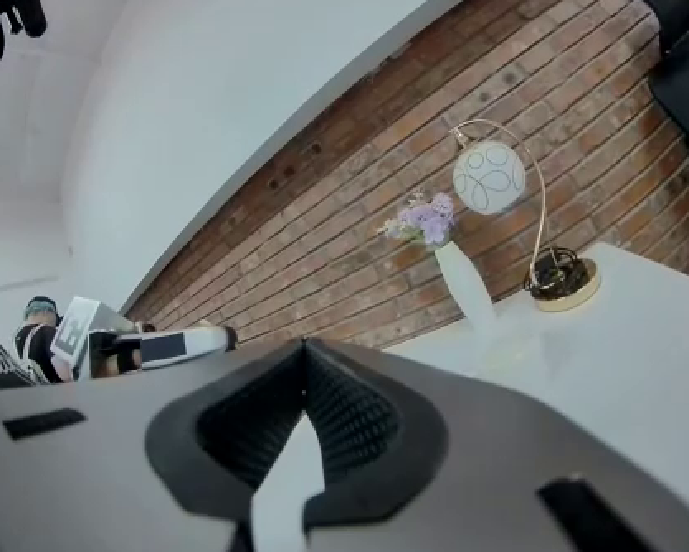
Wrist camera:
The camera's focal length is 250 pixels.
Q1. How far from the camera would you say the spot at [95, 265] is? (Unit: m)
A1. 1.380m.

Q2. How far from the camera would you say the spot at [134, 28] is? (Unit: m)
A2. 0.636m.

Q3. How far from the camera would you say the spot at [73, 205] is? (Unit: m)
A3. 1.418m.

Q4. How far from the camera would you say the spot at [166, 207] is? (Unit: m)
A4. 0.821m.

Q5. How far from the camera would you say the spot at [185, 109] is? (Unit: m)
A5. 0.650m.

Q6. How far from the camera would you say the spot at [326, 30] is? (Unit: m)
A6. 0.428m.

